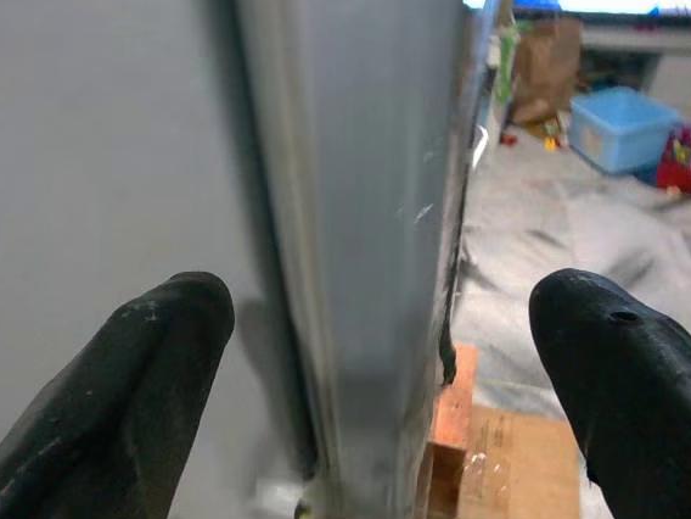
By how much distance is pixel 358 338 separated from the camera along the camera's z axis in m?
0.125

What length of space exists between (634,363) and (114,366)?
7.1 cm

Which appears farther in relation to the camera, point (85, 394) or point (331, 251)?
point (331, 251)

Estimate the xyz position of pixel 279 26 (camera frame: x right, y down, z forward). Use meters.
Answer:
(-0.011, -0.037, 0.080)

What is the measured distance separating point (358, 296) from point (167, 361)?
5.3 centimetres

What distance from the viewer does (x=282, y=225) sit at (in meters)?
0.107

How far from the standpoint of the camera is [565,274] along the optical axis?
10.3 cm

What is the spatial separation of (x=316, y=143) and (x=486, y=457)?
0.978 m

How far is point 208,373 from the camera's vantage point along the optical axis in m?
0.092

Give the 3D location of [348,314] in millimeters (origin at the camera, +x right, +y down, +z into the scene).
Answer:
(1, 13, 119)

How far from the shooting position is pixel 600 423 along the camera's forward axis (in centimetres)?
7.6

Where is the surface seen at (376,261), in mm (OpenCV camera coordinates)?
(7, 0, 108)

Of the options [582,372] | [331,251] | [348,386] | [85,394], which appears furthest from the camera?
[348,386]

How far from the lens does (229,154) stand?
0.101 m

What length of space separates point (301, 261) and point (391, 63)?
0.046 metres

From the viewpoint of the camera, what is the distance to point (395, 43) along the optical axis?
81 mm

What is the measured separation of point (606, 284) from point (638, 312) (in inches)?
0.62

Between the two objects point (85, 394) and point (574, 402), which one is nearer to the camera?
point (85, 394)

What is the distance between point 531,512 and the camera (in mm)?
862

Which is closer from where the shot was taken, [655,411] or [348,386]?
[655,411]

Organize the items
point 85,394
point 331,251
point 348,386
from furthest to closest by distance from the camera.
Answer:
1. point 348,386
2. point 331,251
3. point 85,394

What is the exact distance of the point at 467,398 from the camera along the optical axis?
2.730 ft
